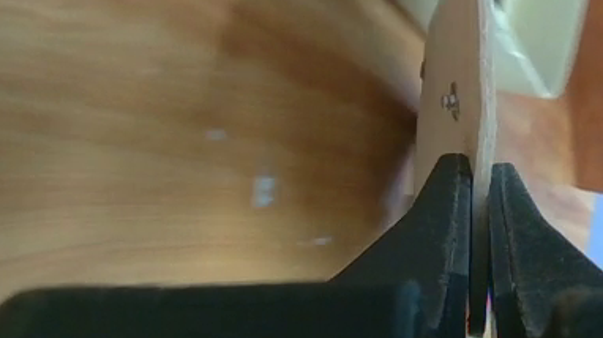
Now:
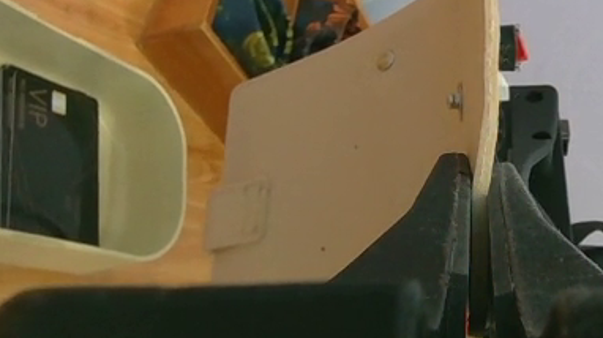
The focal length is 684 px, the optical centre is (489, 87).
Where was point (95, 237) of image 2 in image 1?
hidden
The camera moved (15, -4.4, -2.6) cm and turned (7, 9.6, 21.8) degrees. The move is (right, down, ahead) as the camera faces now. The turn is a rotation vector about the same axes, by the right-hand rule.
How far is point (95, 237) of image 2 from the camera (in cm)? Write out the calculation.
In image 1: hidden, so can't triangulate
Estimated depth ≈ 34.6 cm
